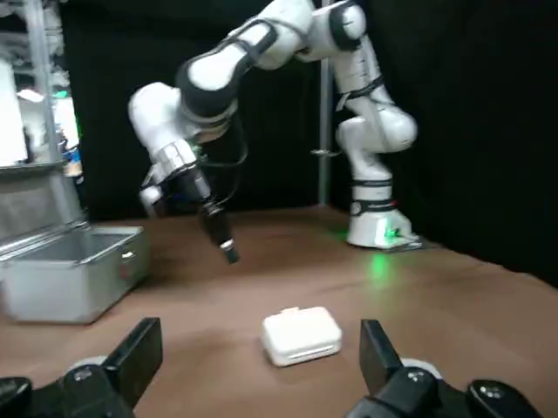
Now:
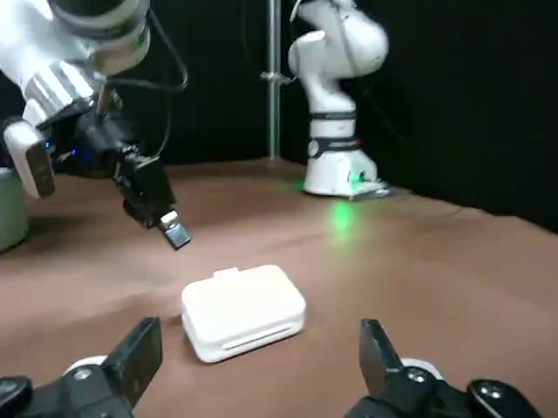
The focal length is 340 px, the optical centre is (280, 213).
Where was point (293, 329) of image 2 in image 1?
[333, 350]
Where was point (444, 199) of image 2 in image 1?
[470, 253]
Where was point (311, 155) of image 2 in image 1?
[354, 213]
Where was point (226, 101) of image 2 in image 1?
[284, 159]
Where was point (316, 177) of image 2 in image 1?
[358, 231]
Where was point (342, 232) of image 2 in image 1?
[377, 281]
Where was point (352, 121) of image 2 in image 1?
[388, 187]
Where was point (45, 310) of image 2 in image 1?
[175, 328]
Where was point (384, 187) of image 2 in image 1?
[417, 240]
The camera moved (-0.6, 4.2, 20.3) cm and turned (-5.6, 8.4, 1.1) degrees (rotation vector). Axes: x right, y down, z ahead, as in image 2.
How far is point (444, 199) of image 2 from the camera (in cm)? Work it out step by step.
Match in image 1: (470, 253)
Lens distortion: small
Without the rotation = (470, 253) rotated by (5.6, -8.4, -1.1) degrees = (409, 215)
Parallax in x = 409 − 444 = -35 px
Pixels from centre = 409 − 280 = 129 px
Depth = (focal length × move right − pixels from centre × move ahead) ÷ parallax = (340 × (-0.6) − 129 × 20.3) ÷ (-35) = (-204 − 2618.7) ÷ (-35) = -2822.7 ÷ (-35) = 80.6 cm
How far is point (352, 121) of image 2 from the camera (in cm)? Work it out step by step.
Match in image 1: (388, 187)
Lens distortion: small
Without the rotation = (388, 187) rotated by (5.6, -8.4, -1.1) degrees = (335, 153)
Parallax in y = 153 − 121 = 32 px
Pixels from centre = 153 − 213 = -60 px
Depth = (focal length × move down − pixels from centre × move ahead) ÷ parallax = (340 × 4.2 − (-60) × 20.3) ÷ 32 = (1428 − (-1218)) ÷ 32 = 2646 ÷ 32 = 82.7 cm
